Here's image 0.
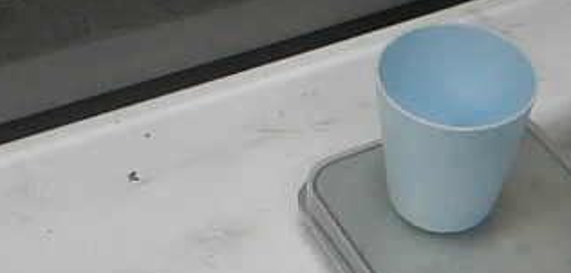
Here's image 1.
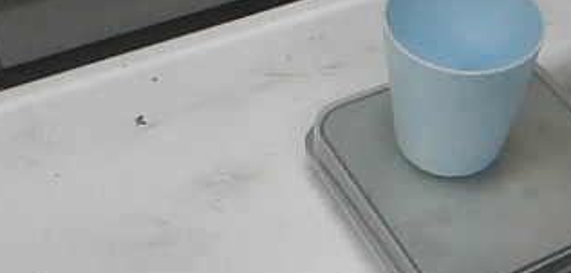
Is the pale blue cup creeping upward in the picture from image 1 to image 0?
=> No
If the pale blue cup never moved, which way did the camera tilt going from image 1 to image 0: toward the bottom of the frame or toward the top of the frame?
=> Toward the top of the frame
